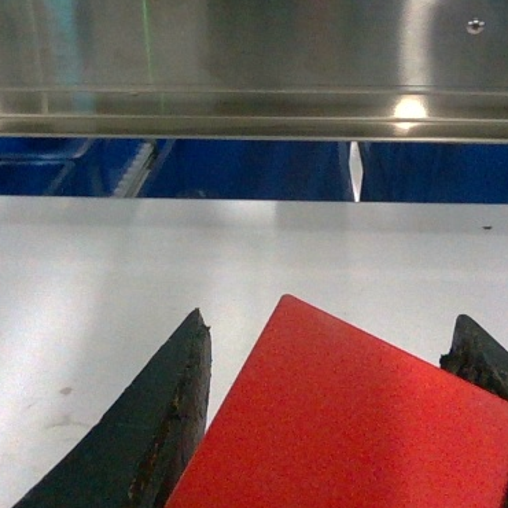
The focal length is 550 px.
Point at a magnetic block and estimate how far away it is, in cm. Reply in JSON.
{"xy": [118, 477], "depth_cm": 6.2}
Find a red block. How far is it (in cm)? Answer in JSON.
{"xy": [335, 430], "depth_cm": 6.6}
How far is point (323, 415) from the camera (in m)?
0.068
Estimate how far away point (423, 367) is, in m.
0.073
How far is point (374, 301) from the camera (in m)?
0.345
